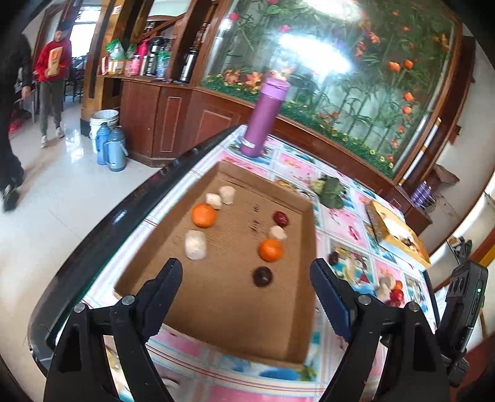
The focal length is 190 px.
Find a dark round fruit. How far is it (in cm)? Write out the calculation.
Pixel: (262, 276)
Endpoints: (253, 282), (271, 270)
Size in pixels = √((271 - 253)² + (282 - 270)²) = 22 px
Real size ≈ 2.7 cm
Depth = focal length × real size / size in pixels = 190 × 2.7 / 22 = 23.3 cm
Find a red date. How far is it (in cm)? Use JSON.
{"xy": [280, 218], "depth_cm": 32.8}
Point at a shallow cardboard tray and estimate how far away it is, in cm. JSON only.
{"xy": [217, 312], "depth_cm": 19.1}
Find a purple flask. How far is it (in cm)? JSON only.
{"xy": [264, 119], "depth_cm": 44.0}
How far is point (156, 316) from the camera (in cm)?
7.1
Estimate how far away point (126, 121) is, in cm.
125.9
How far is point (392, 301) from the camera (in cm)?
26.3
